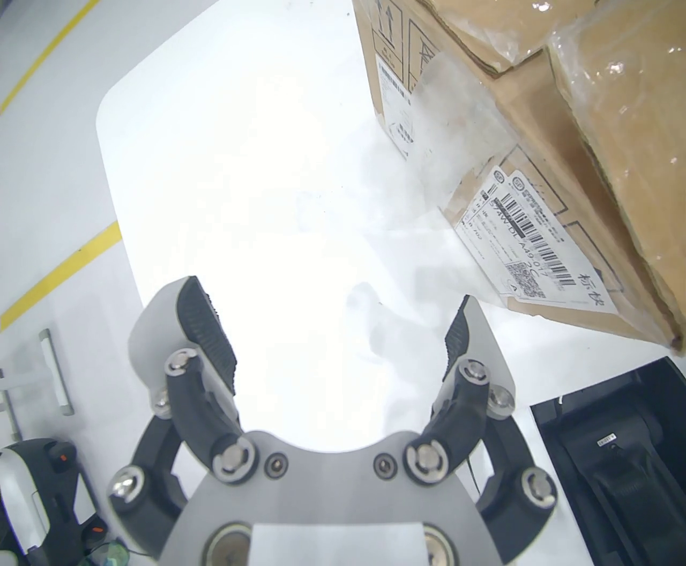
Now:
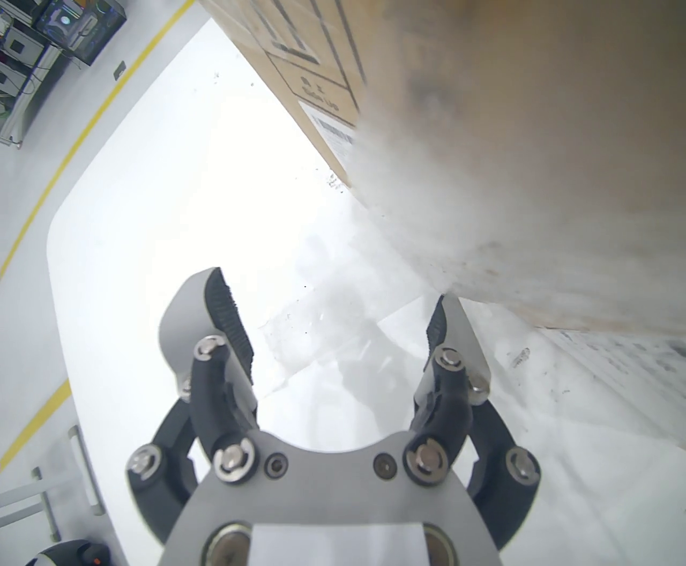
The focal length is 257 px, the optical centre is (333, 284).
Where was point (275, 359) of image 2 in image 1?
[341, 235]
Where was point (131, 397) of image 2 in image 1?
[200, 260]
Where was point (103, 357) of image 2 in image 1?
[169, 226]
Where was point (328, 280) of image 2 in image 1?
[391, 183]
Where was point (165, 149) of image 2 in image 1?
[252, 51]
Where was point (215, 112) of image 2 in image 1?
[308, 30]
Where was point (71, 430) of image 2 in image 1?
[42, 333]
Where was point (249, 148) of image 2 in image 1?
[339, 69]
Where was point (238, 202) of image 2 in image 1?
[324, 112]
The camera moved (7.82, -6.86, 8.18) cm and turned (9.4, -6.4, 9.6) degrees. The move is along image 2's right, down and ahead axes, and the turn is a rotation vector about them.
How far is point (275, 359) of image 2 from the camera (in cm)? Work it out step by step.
Same point in image 1: (341, 235)
Lens distortion: small
With the camera's turn undone = (341, 235) rotated by (-9.4, 6.4, -9.6) degrees = (365, 274)
Disparity in x = 365 - 275 = 90 px
Pixels from centre = 365 - 333 = 32 px
Depth = (focal length * move right - pixels from centre * move ahead) / disparity = (257 * 7.82 - 32 * 8.18) / 90 = (2009.74 - 261.76) / 90 = 1747.98 / 90 = 19.4 cm
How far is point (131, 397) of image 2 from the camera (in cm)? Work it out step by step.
Same point in image 1: (200, 260)
Lens distortion: too large to triangulate
Depth by eye: about 25.1 cm
